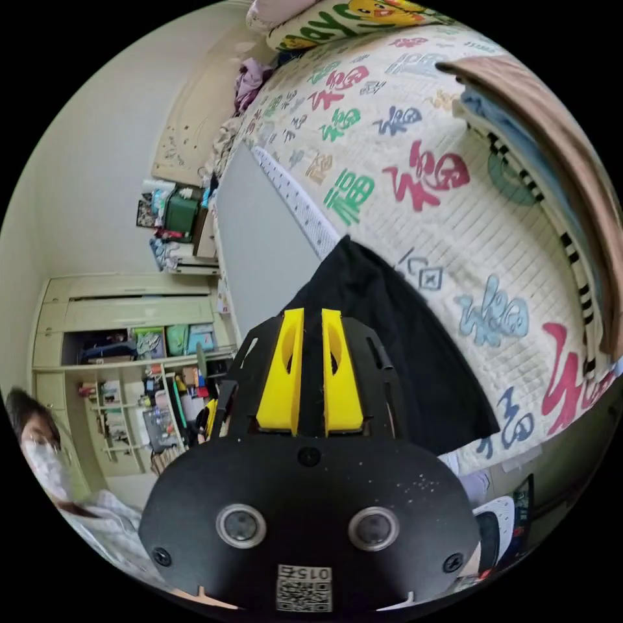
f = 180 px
Q: Depth estimate for the surface at (159, 316), please.
1. 117.9 cm
2. 206.8 cm
3. 67.3 cm
A: 2. 206.8 cm
Q: Depth estimate for the surface at (192, 248), please.
1. 693.5 cm
2. 357.8 cm
3. 184.6 cm
A: 3. 184.6 cm
Q: Depth estimate for the surface at (204, 263), please.
1. 52.9 cm
2. 103.2 cm
3. 27.1 cm
4. 201.4 cm
A: 4. 201.4 cm
Q: Depth estimate for the surface at (441, 198), please.
1. 11.3 cm
2. 20.4 cm
3. 37.0 cm
A: 2. 20.4 cm
Q: Depth estimate for the surface at (263, 270), please.
1. 32.5 cm
2. 169.2 cm
3. 56.4 cm
4. 97.7 cm
A: 3. 56.4 cm
Q: Depth estimate for the surface at (331, 228), please.
1. 58.8 cm
2. 37.0 cm
A: 2. 37.0 cm
Q: the depth at the surface at (430, 352)?
1. 13.6 cm
2. 23.2 cm
A: 2. 23.2 cm
Q: how far is it the surface at (263, 270) to the surface at (204, 263)
1. 113.2 cm
2. 197.9 cm
A: 2. 197.9 cm
